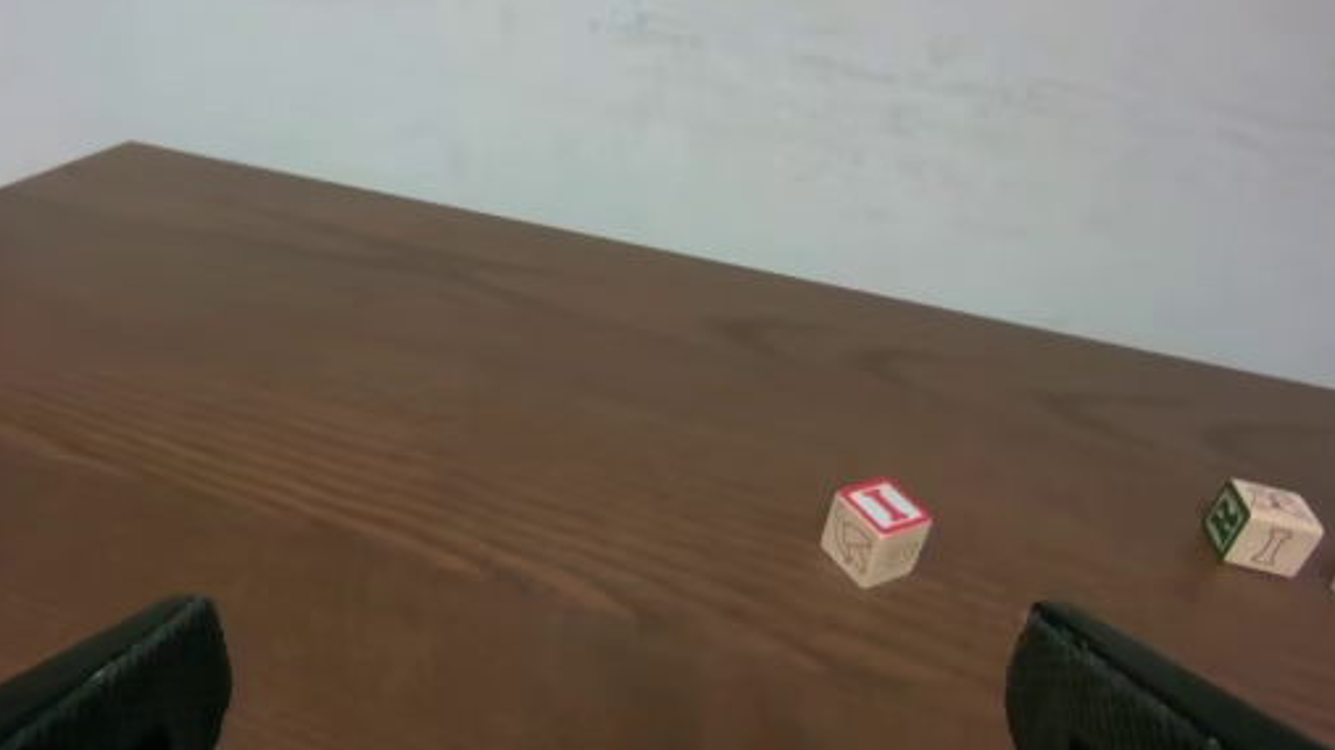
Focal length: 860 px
### Could you estimate how far the block at pixel (878,527) is from the camera in millimetres?
about 346 millimetres

### Please work out how wide the block at pixel (878,527) is. [millimetres]
about 42 millimetres

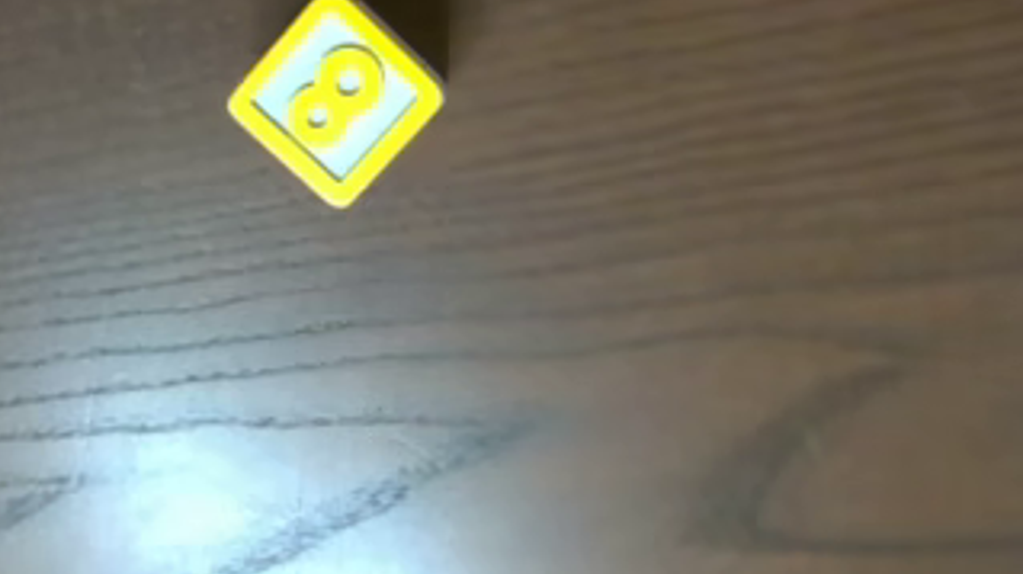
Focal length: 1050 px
### Could you estimate how far the block at pixel (338,97) is from the camera in millimetres?
about 191 millimetres

